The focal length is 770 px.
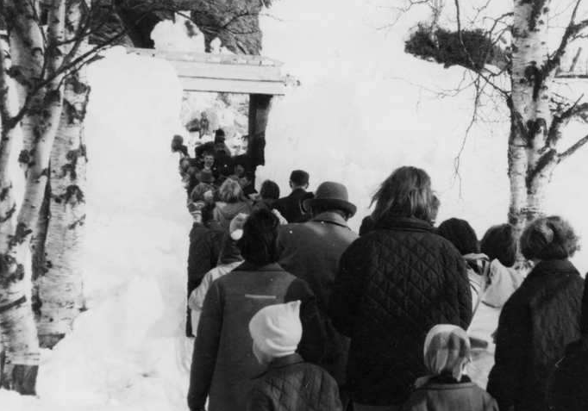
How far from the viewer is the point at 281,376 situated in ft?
10.5

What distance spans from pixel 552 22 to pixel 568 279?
15.5 metres

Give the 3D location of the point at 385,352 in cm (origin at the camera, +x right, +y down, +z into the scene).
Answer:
(44, 71, 367)

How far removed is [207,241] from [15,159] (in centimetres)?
713

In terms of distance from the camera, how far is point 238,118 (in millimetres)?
27172

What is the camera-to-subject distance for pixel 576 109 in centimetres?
780

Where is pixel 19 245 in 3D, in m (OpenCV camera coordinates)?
(-1.76, 0.26, 5.25)

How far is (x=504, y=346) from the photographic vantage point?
3588 millimetres

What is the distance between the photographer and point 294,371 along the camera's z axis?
127 inches

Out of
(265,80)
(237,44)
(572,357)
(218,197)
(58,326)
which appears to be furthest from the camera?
(237,44)

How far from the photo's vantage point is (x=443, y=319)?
12.1 feet

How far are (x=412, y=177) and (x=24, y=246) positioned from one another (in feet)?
9.14

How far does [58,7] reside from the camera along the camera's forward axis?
594 centimetres

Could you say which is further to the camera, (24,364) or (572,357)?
(24,364)

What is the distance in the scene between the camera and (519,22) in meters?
6.67

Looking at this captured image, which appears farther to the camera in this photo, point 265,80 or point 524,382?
point 265,80

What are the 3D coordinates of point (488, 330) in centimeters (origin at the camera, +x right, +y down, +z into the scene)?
(119, 77, 465)

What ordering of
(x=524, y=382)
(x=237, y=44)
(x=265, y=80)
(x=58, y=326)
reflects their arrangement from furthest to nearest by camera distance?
(x=237, y=44)
(x=265, y=80)
(x=58, y=326)
(x=524, y=382)

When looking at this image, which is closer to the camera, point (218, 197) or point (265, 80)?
point (218, 197)

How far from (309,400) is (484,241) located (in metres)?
2.00

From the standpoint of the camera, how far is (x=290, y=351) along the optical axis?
3266mm

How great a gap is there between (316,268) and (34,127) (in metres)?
2.82

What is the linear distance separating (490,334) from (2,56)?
369cm
